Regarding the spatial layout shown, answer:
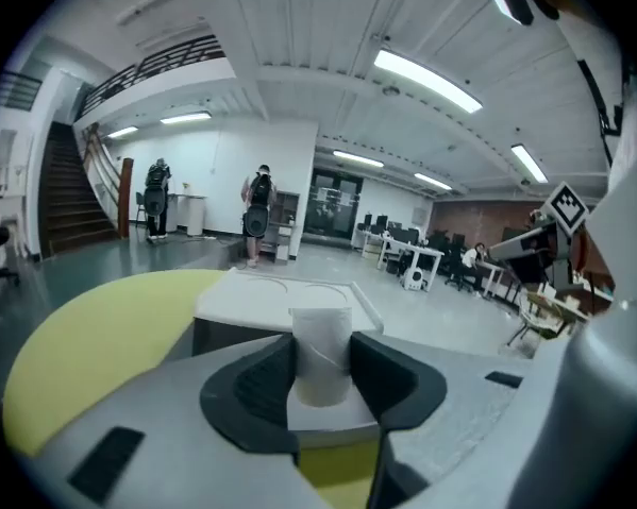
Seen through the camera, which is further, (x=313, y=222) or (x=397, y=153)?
(x=313, y=222)

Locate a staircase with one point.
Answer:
(73, 208)

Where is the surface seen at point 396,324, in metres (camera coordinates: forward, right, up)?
(1.555, 0.835, -0.759)

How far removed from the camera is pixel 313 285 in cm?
29.5

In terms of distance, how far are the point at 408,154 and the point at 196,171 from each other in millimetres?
4880

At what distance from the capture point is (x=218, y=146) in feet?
8.558

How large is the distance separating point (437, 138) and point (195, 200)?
4.736 meters

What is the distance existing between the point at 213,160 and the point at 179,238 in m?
1.694

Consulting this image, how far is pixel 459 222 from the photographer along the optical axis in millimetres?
4223

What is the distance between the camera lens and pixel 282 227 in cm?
269.8

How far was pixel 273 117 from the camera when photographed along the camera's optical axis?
2.579m

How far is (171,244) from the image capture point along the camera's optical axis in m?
1.887

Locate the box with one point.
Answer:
(280, 301)

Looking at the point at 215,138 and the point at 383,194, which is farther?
the point at 383,194

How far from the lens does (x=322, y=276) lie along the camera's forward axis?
2.627 meters

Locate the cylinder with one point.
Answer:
[324, 340]

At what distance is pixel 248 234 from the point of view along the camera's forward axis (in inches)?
89.90

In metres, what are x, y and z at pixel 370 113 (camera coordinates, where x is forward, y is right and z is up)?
(2.202, 0.902, 2.479)

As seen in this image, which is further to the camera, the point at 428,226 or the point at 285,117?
the point at 428,226

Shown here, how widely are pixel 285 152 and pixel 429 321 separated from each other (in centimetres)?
360.8
